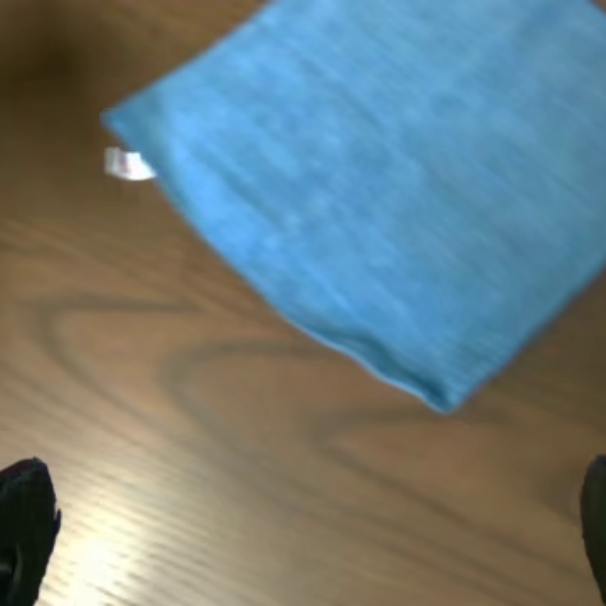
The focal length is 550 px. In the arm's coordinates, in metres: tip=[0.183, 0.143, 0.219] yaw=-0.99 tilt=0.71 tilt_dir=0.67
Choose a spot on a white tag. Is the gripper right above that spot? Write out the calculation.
White tag: at (125, 165)
Spot straight below the gripper: (340, 471)
Offset right in the picture ≈ -0.145 m
Offset up in the picture ≈ 0.198 m
Picture right, in the arm's axes = (cos(yaw), sin(yaw)) = (cos(-0.99), sin(-0.99)) = (0.549, -0.836)
Picture up, in the arm's axes = (-sin(yaw), cos(yaw)) = (0.836, 0.549)
Move = offset right × picture right + offset up × picture up = -0.145 × (0.549, -0.836) + 0.198 × (0.836, 0.549) = (0.086, 0.230) m
Goal = tip + move = (0.183, 0.143) + (0.086, 0.230) = (0.269, 0.373) m
Length of the move = √(0.086² + 0.230²) = 0.246 m
Lined up (within 0.02 m)? 0.246 ≥ 0.02, so no
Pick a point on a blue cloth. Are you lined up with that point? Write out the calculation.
Blue cloth: at (418, 152)
Spot straight below the gripper: (340, 471)
Offset right in the picture ≈ 0.053 m
Offset up in the picture ≈ 0.202 m
Picture right, in the arm's axes = (cos(yaw), sin(yaw)) = (cos(-0.99), sin(-0.99)) = (0.549, -0.836)
Picture up, in the arm's axes = (-sin(yaw), cos(yaw)) = (0.836, 0.549)
Move = offset right × picture right + offset up × picture up = 0.053 × (0.549, -0.836) + 0.202 × (0.836, 0.549) = (0.198, 0.067) m
Goal = tip + move = (0.183, 0.143) + (0.198, 0.067) = (0.381, 0.210) m
Length of the move = √(0.198² + 0.067²) = 0.209 m
Lined up (within 0.02 m)? 0.209 ≥ 0.02, so no
